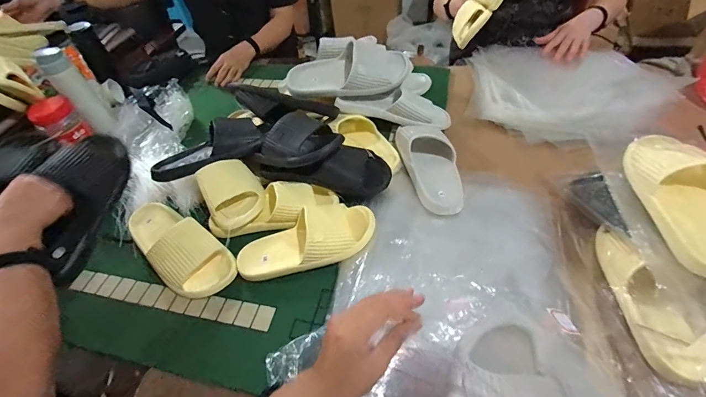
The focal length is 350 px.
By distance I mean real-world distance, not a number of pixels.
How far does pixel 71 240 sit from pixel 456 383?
604 mm

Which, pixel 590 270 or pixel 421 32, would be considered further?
pixel 421 32

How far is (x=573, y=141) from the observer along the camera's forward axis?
70.9 centimetres

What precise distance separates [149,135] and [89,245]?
34.6 centimetres

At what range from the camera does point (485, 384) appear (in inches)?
12.58

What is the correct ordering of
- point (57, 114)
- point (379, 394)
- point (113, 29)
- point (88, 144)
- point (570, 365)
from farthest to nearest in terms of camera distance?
1. point (113, 29)
2. point (57, 114)
3. point (88, 144)
4. point (379, 394)
5. point (570, 365)

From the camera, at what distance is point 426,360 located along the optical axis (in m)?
0.465

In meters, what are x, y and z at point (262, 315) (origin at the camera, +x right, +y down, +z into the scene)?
(-0.145, 0.187, 0.558)

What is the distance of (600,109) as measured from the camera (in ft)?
2.334

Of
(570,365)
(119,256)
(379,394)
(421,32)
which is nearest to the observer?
(570,365)

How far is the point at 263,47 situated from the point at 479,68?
26.62 inches

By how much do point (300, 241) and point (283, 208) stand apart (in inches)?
2.94

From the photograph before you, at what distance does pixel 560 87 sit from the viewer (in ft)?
2.570

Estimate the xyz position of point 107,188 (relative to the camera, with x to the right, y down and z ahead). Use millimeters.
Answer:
(-410, -16, 587)

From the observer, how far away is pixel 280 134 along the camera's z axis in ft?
2.126

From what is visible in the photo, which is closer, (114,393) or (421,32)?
(114,393)

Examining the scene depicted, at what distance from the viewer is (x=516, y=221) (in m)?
0.609

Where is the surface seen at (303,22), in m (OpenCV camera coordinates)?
(-0.194, -0.691, 1.376)

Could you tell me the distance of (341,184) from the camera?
658mm

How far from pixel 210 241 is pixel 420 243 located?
358 mm

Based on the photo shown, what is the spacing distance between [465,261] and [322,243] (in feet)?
0.757

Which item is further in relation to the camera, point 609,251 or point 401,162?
point 401,162

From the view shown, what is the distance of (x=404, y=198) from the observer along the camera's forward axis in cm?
65.0
